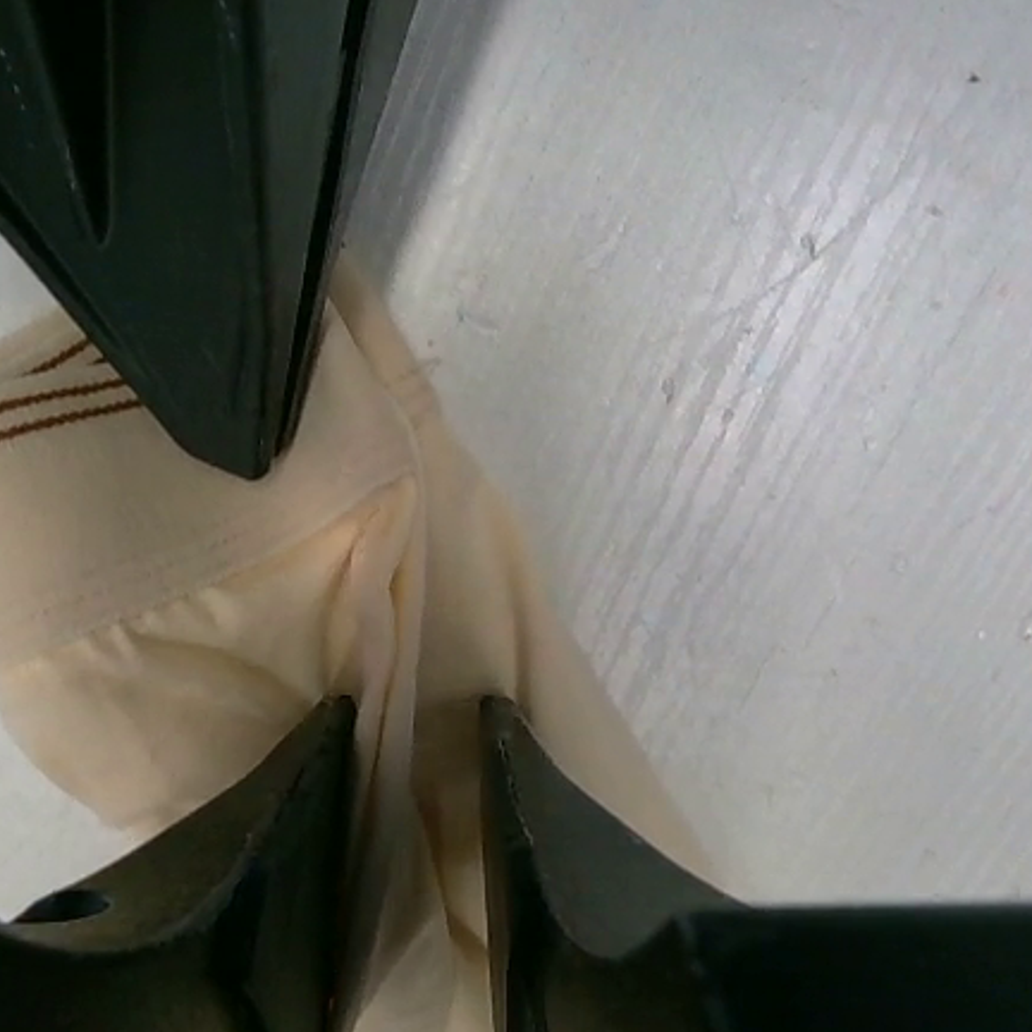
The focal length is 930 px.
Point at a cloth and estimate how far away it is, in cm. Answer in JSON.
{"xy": [156, 610], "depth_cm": 13.0}
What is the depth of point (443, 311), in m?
0.143
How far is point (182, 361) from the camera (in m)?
0.113
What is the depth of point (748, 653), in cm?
15.4
